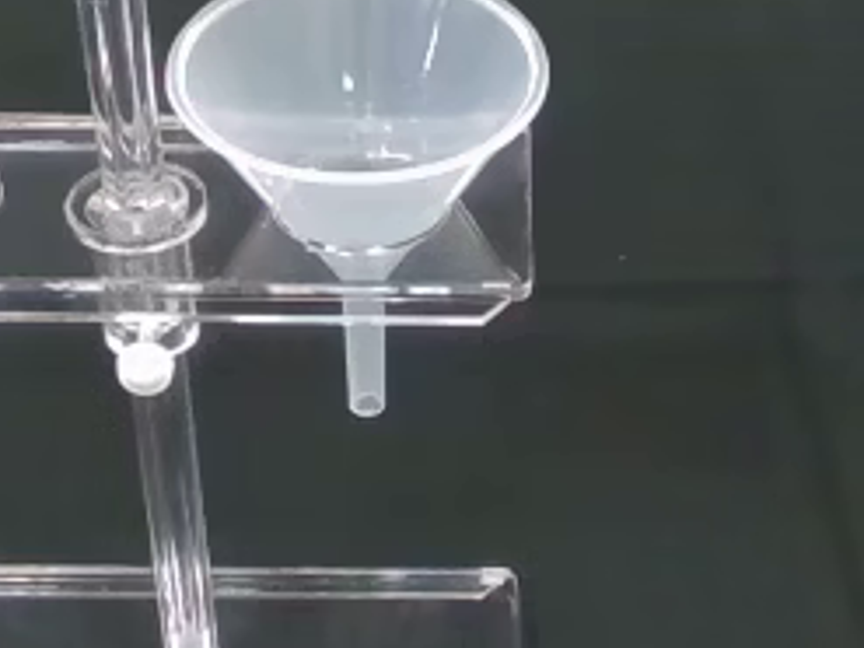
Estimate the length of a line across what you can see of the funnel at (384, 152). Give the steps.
Real size: about 7.6 cm
Opposite edges: (271, 221), (547, 56)
Apparent size = sqrt((547 - 271)^2 + (221 - 56)^2) = 322 px
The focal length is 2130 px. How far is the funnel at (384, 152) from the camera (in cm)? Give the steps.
Depth = focal length * real size / apparent size = 2130 * 7.6 / 322 = 50.3 cm
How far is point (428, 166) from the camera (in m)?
0.516
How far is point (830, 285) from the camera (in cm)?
80.5
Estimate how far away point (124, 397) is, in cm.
75.6
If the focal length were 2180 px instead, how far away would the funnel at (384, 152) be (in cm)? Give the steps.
Depth = focal length * real size / apparent size = 2180 * 7.6 / 322 = 51.5 cm
